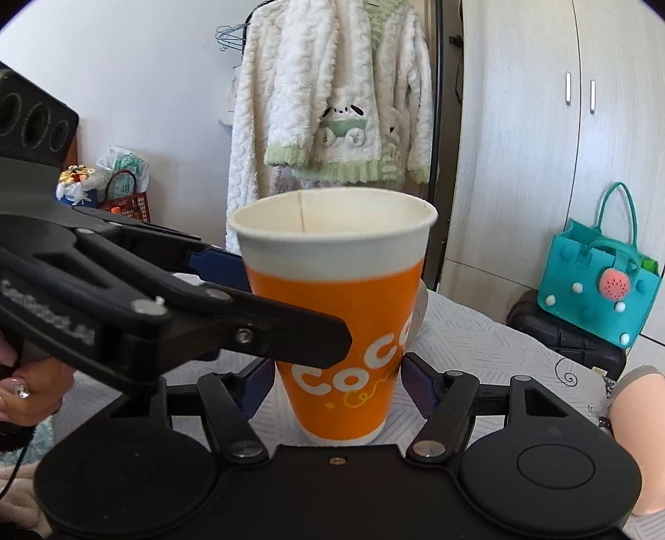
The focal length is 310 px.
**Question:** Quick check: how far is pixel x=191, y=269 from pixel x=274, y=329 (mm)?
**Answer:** around 102 millimetres

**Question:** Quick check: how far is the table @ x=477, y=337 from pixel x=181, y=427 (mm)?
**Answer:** around 271 millimetres

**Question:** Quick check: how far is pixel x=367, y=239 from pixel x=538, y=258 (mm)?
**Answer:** around 872 millimetres

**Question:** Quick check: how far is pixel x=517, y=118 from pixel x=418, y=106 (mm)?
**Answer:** around 288 millimetres

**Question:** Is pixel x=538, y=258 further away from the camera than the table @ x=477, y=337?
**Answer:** yes

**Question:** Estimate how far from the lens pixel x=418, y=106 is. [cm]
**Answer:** around 75.9 centimetres

